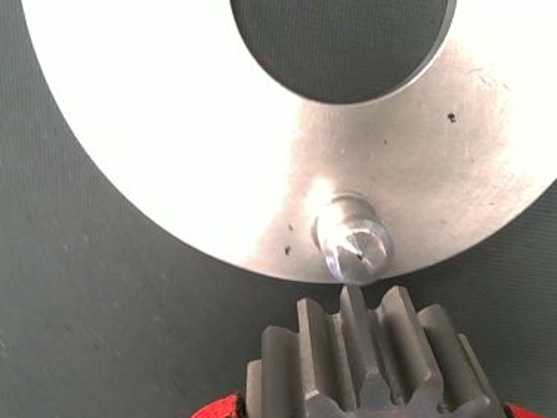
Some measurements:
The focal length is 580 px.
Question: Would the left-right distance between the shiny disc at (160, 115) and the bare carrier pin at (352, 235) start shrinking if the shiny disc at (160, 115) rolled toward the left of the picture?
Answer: no

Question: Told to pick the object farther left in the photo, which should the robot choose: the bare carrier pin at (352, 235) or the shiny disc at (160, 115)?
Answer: the shiny disc

